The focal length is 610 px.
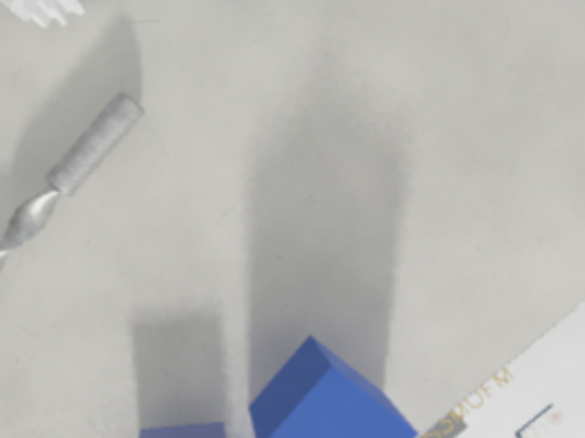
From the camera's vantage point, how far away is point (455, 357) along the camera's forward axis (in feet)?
0.731

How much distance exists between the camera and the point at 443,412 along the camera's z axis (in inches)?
8.81

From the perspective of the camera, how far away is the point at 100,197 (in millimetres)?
197

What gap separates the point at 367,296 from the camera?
216 millimetres

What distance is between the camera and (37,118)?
0.192m

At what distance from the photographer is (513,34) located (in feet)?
0.709

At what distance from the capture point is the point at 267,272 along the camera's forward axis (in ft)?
0.686
